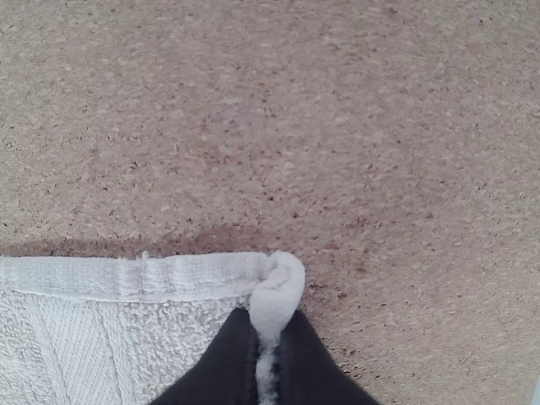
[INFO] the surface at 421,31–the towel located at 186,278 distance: 75 mm
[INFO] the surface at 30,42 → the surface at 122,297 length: 67 mm
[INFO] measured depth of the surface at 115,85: 94 mm
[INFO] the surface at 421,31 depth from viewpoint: 90 mm
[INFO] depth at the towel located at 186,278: 99 mm
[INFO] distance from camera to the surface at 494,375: 108 mm
